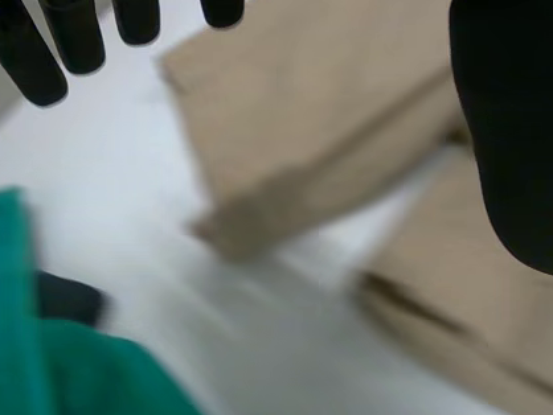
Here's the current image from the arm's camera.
From where the picture was taken, point column 89, row 107 is about 50 centimeters away.
From where the picture was taken, point column 397, row 180 is about 29 centimeters away.
From where the picture was taken, point column 195, row 398 is about 26 centimeters away.
